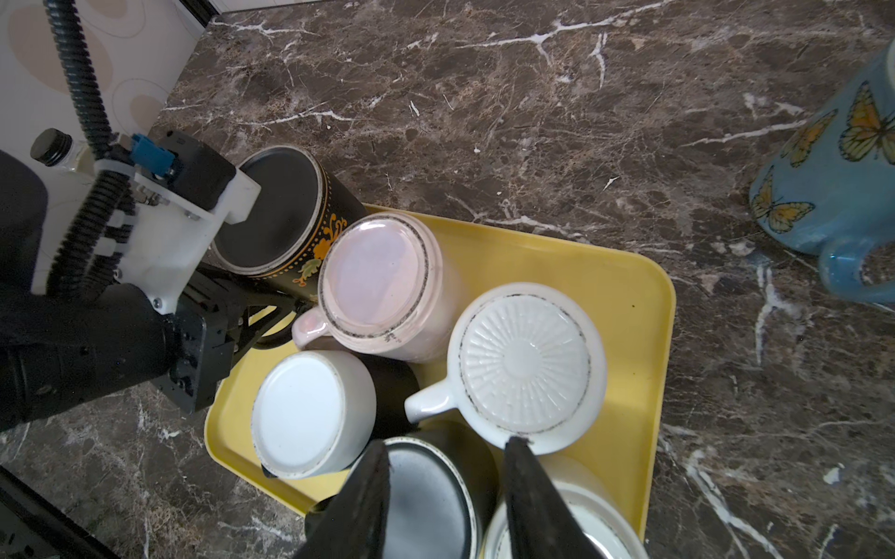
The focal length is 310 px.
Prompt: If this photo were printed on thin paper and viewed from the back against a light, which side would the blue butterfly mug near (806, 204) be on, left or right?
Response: Left

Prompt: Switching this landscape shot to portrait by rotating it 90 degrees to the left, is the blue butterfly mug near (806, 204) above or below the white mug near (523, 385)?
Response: Above

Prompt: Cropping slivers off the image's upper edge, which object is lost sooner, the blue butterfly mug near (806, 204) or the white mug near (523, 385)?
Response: The blue butterfly mug

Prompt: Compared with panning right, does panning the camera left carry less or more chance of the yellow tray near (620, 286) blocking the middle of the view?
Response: Less

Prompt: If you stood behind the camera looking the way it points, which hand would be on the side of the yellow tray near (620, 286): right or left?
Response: Right

